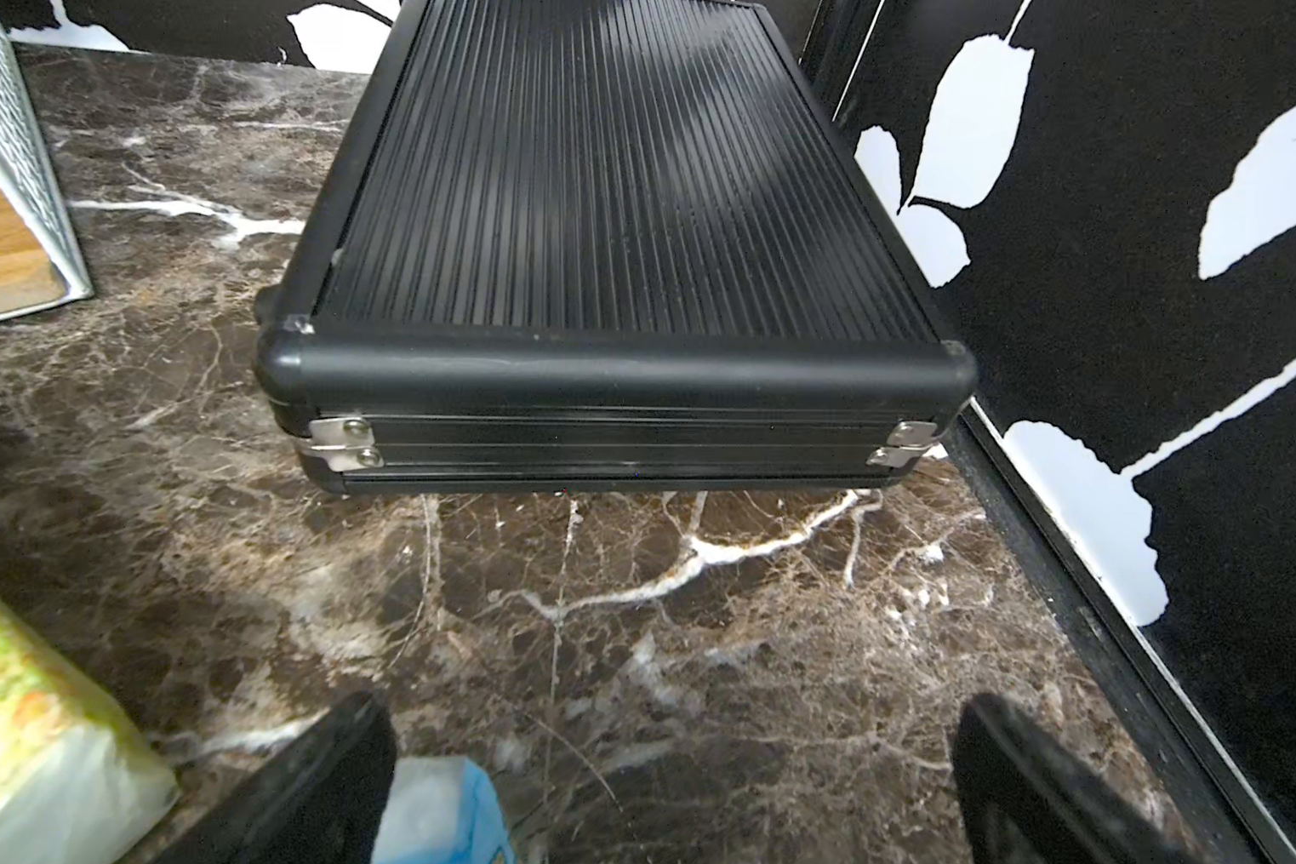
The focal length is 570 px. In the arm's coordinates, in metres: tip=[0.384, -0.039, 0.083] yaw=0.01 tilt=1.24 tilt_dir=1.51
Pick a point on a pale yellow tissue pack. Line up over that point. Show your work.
Pale yellow tissue pack: at (13, 784)
Spot straight below the gripper: (613, 808)
Error right in the picture ≈ -0.110 m
Error up in the picture ≈ -0.007 m (as if seen from straight overhead; perspective puts the point's pixel above the landing spot)
Picture right, in the arm's axes = (cos(yaw), sin(yaw)) = (cos(0.01), sin(0.01)) = (1.000, 0.010)
Picture up, in the arm's axes = (-sin(yaw), cos(yaw)) = (-0.010, 1.000)
Move = error right × picture right + error up × picture up = -0.110 × (1.000, 0.010) + (-0.007) × (-0.010, 1.000) = (-0.110, -0.008) m
Target = tip + move = (0.384, -0.039) + (-0.110, -0.008) = (0.274, -0.047) m
Length of the move = √((-0.110)² + (-0.008)²) = 0.110 m
Lined up before the move (within 0.02 m)? 0.110 ≥ 0.02, so no
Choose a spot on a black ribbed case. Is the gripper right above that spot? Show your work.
Black ribbed case: at (602, 287)
Spot straight below the gripper: (613, 808)
Error right in the picture ≈ -0.020 m
Error up in the picture ≈ 0.109 m
Picture right, in the arm's axes = (cos(yaw), sin(yaw)) = (cos(0.01), sin(0.01)) = (1.000, 0.010)
Picture up, in the arm's axes = (-sin(yaw), cos(yaw)) = (-0.010, 1.000)
Move = error right × picture right + error up × picture up = -0.020 × (1.000, 0.010) + 0.109 × (-0.010, 1.000) = (-0.021, 0.109) m
Target = tip + move = (0.384, -0.039) + (-0.021, 0.109) = (0.363, 0.070) m
Length of the move = √((-0.021)² + 0.109²) = 0.111 m
Lined up (within 0.02 m)? 0.111 ≥ 0.02, so no
